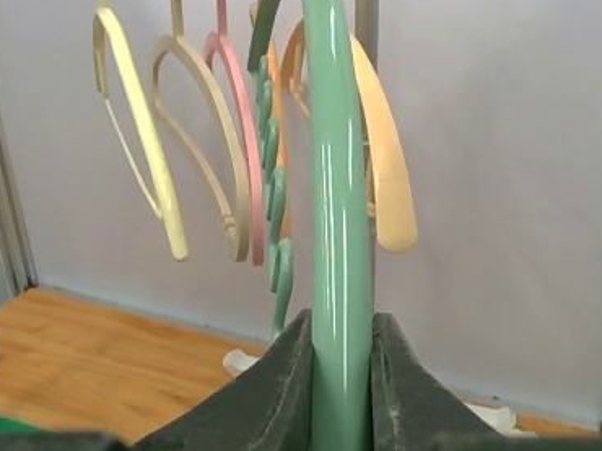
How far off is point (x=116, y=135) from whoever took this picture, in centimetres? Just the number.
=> 89.9
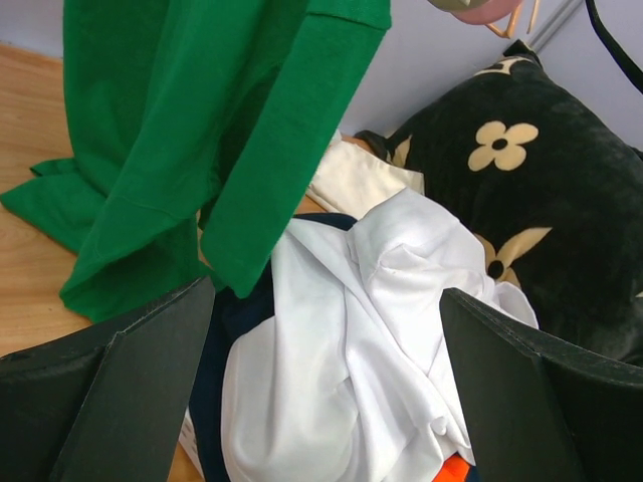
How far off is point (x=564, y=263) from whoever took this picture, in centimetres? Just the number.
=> 56.4
